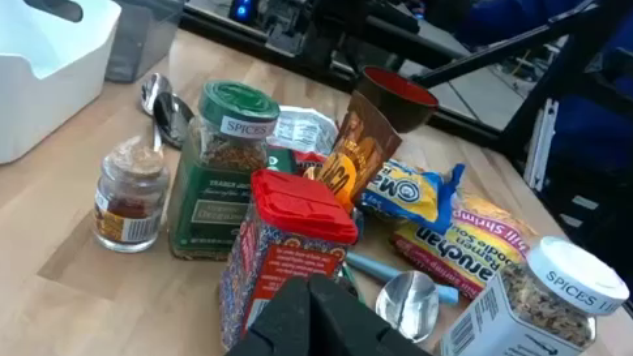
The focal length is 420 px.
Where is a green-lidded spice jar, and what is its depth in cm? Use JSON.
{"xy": [223, 168], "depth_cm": 23.0}
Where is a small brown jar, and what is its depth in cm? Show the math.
Position in the image: (132, 193)
Opposite edges: (119, 250), (142, 138)
Size in the image = √((142 − 119)² + (250 − 138)²) = 114 px
Physical size ≈ 6.9 cm
Distance from the camera = focal length × physical size / size in the image = 420 × 6.9 / 114 = 25.4 cm
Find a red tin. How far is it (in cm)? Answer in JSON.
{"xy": [287, 240], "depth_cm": 18.1}
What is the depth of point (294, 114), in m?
0.384
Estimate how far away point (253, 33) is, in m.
0.713
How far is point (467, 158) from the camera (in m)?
0.638
